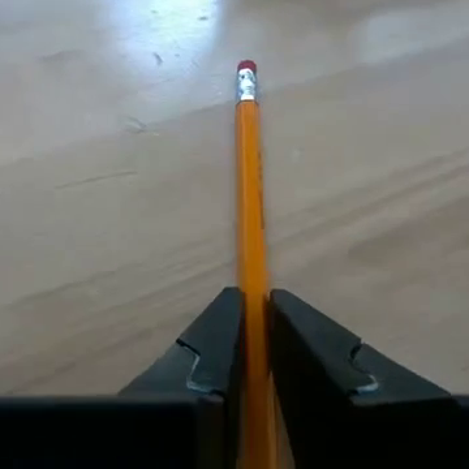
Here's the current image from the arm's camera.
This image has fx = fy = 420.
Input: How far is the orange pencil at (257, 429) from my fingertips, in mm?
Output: approx. 29 millimetres
